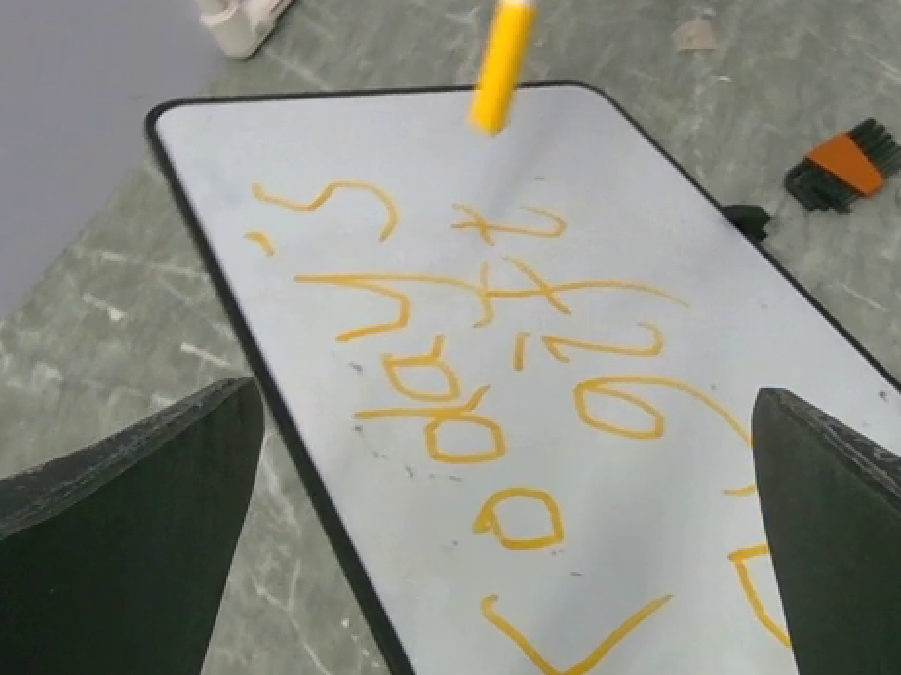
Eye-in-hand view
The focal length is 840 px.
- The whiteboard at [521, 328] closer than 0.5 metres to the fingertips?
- Yes
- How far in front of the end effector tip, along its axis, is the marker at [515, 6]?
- 0.14 metres
